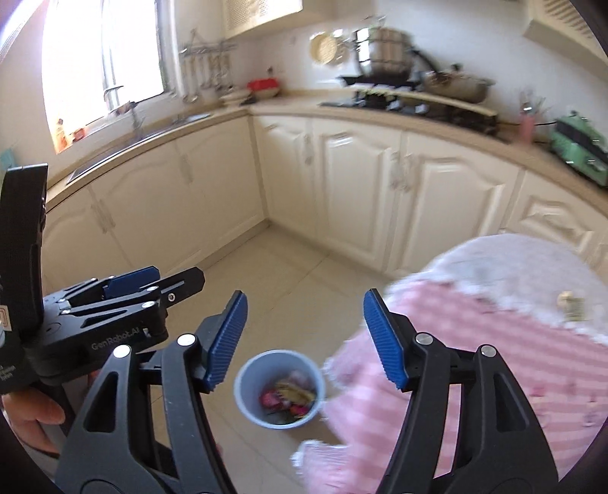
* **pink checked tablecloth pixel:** (475,342)
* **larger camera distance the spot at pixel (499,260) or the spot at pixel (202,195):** the spot at pixel (202,195)
